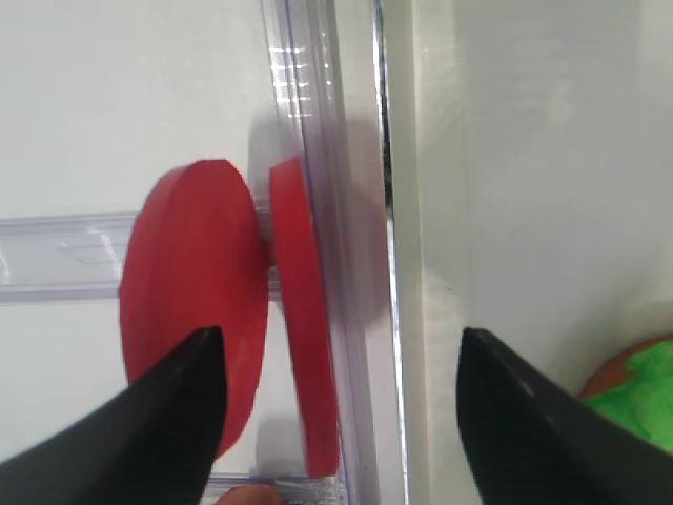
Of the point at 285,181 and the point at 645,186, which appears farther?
the point at 645,186

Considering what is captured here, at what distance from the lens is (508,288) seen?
0.605 feet

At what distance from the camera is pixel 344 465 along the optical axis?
22.3cm

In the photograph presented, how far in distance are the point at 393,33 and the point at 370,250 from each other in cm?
7.3

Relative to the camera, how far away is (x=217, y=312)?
135 millimetres

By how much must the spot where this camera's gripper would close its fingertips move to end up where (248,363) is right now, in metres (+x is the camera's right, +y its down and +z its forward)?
(-0.028, 0.012, 0.034)

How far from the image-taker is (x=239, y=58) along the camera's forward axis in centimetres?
16.6

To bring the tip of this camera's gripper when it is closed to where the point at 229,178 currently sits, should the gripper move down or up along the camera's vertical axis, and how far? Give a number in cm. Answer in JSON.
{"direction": "up", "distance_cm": 4.3}

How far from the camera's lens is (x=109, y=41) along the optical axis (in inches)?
6.67

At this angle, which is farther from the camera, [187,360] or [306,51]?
[306,51]

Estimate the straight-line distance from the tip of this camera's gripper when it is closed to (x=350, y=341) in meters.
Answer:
0.081

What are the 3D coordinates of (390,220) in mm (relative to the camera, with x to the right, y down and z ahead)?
(19, -3, 180)

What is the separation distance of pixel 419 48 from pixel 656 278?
11.1cm

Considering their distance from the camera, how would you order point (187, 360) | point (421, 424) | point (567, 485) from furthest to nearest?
point (421, 424) → point (187, 360) → point (567, 485)

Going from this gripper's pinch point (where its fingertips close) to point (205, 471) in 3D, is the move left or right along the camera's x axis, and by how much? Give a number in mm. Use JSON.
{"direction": "left", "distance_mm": 28}

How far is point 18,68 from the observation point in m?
0.176

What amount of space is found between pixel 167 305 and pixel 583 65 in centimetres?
13.4

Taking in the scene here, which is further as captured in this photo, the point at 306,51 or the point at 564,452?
the point at 306,51

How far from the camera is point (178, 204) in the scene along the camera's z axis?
4.73 inches

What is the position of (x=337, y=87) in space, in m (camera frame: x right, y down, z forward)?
(0.000, -0.045, 0.166)

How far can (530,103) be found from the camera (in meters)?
0.161

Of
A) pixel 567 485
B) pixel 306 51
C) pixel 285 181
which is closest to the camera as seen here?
pixel 567 485

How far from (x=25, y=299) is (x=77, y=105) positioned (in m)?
0.086

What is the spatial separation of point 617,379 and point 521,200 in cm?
6.6

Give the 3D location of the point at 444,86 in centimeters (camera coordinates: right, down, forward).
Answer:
(3.3, -4.5, 16.2)

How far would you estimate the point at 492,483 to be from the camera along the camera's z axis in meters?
0.097

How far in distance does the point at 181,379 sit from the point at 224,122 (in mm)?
105
